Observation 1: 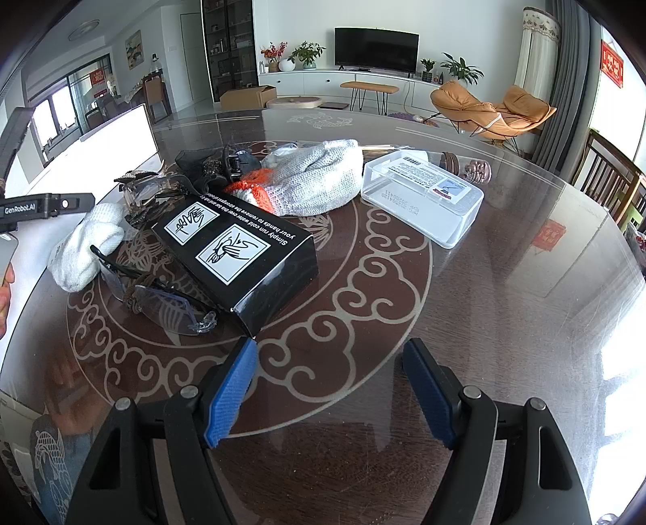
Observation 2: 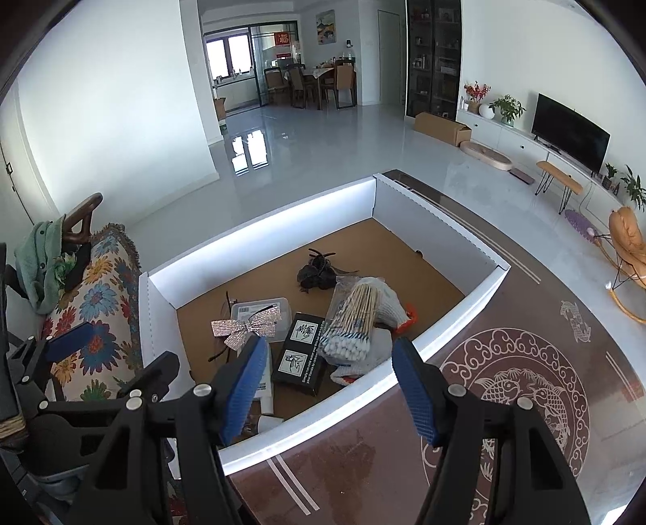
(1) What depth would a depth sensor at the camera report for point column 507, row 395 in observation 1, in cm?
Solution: 9.9
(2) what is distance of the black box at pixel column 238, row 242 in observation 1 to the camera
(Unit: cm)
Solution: 12.3
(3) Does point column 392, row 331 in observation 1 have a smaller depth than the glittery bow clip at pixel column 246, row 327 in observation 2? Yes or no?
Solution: Yes.
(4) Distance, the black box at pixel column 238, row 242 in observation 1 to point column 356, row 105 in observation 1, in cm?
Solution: 256.8
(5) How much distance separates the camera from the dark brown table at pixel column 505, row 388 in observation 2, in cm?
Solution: 25.8
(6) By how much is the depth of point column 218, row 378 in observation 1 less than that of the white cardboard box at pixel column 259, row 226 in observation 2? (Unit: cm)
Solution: 29.9
